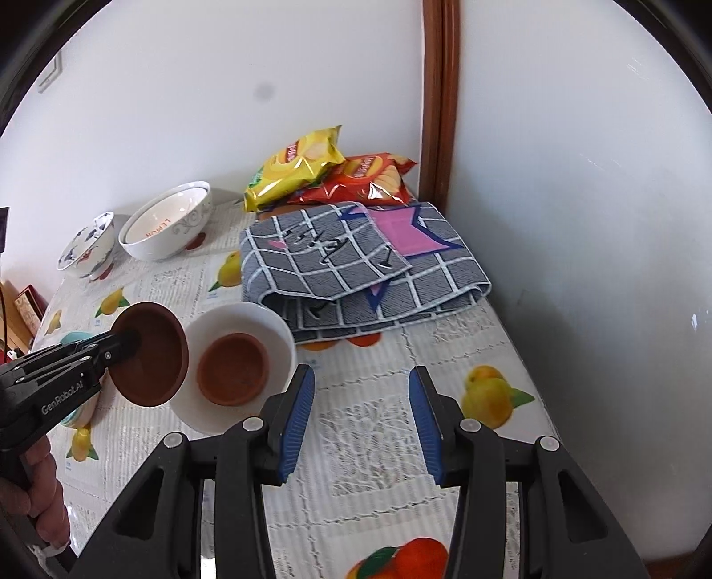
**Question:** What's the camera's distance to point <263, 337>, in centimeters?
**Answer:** approximately 23.0 cm

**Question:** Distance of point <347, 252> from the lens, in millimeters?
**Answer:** approximately 316 mm

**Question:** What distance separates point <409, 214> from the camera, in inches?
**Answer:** approximately 13.4 in

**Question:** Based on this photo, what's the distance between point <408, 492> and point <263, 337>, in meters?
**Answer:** approximately 0.181 m

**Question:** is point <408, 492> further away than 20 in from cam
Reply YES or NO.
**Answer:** NO

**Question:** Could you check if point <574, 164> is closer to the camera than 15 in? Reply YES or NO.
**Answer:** YES

